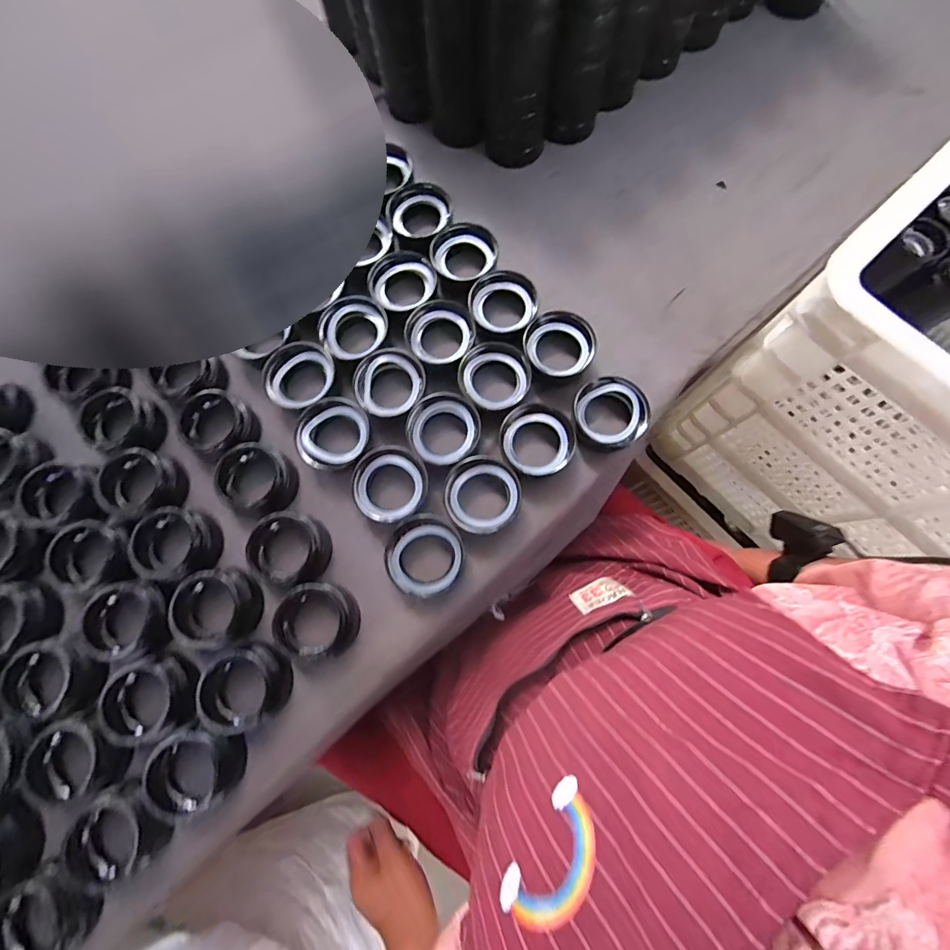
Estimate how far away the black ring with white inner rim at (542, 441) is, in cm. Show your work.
Endpoints: (499, 440), (575, 440)
True span ~ 7.1 cm
Span in pixels = 575 - 499 = 76 px
Focal length ~ 430 px
Depth = focal length * true span / span in pixels = 430 * 7.1 / 76 = 40.2 cm
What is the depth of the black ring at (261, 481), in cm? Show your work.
Endpoints: (214, 481), (299, 481)
True span ~ 7.9 cm
Span in pixels = 299 - 214 = 85 px
Depth = focal length * true span / span in pixels = 430 * 7.9 / 85 = 40.0 cm
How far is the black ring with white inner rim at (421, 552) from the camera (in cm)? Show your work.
Endpoints: (424, 514), (424, 599)
True span ~ 7.6 cm
Span in pixels = 599 - 514 = 85 px
Depth = focal length * true span / span in pixels = 430 * 7.6 / 85 = 38.4 cm
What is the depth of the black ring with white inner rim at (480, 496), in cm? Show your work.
Endpoints: (482, 456), (482, 535)
True span ~ 7.2 cm
Span in pixels = 535 - 456 = 79 px
Depth = focal length * true span / span in pixels = 430 * 7.2 / 79 = 39.2 cm
